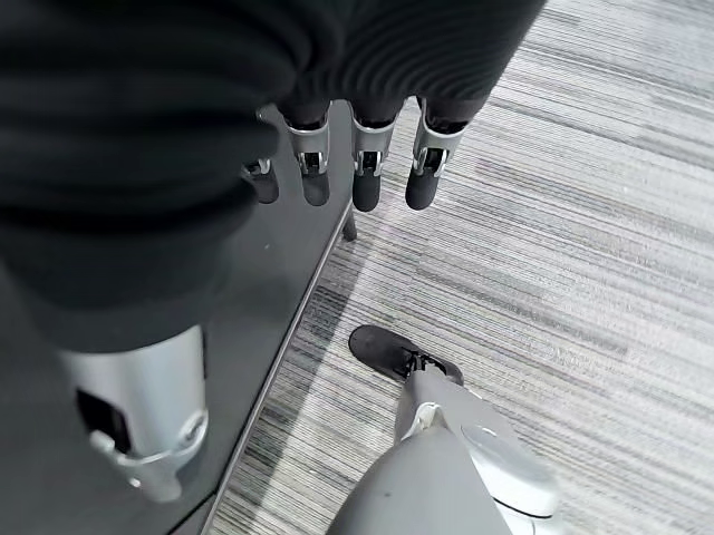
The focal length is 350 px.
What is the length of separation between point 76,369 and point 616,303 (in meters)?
0.647

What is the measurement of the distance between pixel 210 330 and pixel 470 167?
1.748 ft

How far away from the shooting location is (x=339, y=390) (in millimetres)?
566

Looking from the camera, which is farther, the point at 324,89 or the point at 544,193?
the point at 544,193

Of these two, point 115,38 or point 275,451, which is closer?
point 115,38

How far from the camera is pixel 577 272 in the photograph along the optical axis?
540 millimetres

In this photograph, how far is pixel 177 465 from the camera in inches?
3.61

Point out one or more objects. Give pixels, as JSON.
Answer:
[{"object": "striped floor", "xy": [580, 223]}]

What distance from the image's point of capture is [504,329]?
0.540 meters

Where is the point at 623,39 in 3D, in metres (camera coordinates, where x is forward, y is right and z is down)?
(0.600, 0.487, -0.422)

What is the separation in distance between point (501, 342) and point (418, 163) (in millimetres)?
459

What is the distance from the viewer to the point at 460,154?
60.9 cm

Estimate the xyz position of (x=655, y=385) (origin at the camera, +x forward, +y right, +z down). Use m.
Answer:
(0.497, 0.445, 0.142)

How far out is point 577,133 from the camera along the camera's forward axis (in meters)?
0.583

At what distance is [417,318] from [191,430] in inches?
19.83

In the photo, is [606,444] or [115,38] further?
[606,444]

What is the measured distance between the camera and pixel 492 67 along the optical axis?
77mm

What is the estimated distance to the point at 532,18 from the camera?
6.7cm
